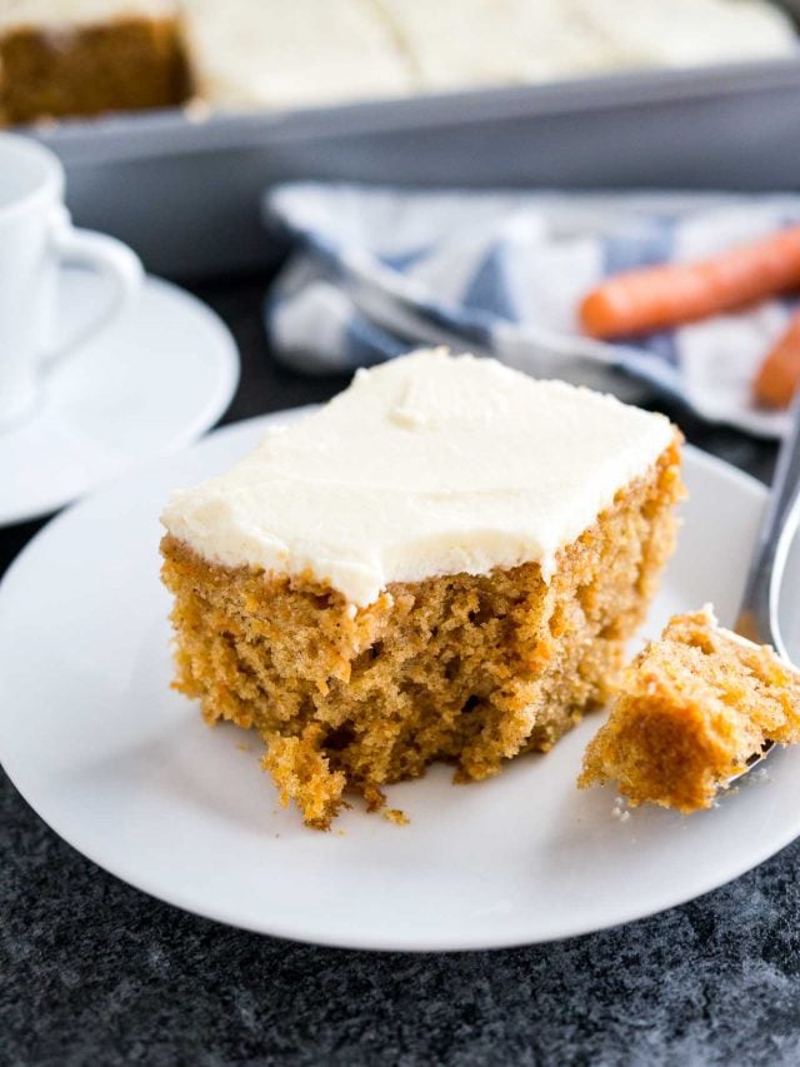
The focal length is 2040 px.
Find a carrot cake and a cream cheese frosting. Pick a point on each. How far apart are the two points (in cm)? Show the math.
Carrot cake: pixel (420, 572), depth ≈ 33.5 cm
Cream cheese frosting: pixel (424, 477), depth ≈ 34.7 cm
Gap in the image plane ≈ 1.6 cm
Depth gap = 34.7 − 33.5 = 1.2 cm
Distance = √(gap in the image plane² + depth gap²) = √(1.6² + 1.2²) = 2.0 cm
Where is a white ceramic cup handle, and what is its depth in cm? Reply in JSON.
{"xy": [103, 264], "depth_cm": 45.8}
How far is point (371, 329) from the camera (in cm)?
50.7
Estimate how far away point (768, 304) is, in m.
0.533
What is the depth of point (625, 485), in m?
0.358
